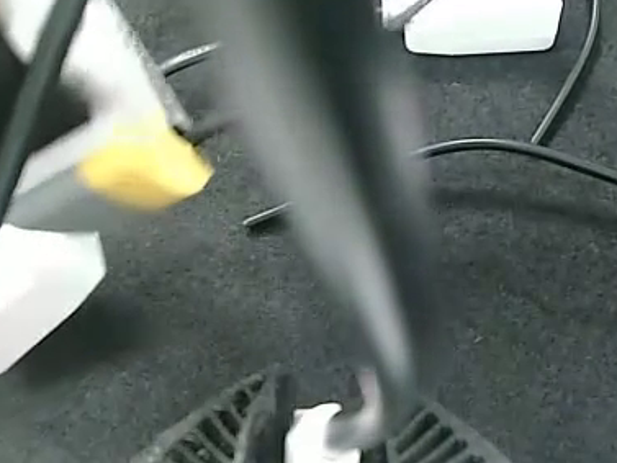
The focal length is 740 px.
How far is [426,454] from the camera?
100mm

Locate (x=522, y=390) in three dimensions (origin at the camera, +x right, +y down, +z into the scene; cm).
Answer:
(5.5, 4.1, 18.7)

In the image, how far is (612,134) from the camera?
21.4 cm

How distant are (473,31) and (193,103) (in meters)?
0.090

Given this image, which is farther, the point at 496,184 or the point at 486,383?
the point at 496,184

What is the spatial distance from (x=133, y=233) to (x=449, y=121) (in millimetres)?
99

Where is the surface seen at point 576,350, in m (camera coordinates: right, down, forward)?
(0.070, 0.031, 0.189)

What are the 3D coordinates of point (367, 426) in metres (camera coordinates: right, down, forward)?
(0.008, 0.028, 0.105)

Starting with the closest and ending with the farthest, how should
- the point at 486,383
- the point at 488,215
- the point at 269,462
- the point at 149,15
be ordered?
the point at 269,462
the point at 486,383
the point at 488,215
the point at 149,15

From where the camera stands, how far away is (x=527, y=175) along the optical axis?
8.34 inches

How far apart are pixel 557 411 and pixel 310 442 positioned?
9.3 cm

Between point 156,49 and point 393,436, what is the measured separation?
0.180 m

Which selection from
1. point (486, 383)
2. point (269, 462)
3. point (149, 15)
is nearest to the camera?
point (269, 462)

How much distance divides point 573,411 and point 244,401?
0.107 m

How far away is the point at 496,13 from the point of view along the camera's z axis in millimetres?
223

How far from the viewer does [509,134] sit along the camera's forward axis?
21.9cm

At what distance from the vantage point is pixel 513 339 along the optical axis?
0.631 feet

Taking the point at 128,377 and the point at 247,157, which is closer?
the point at 128,377

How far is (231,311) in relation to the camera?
20.7cm

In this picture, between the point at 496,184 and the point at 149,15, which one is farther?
the point at 149,15

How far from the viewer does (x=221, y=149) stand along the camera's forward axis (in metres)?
0.229

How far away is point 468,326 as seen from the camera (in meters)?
0.196

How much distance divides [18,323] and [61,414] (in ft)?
0.093
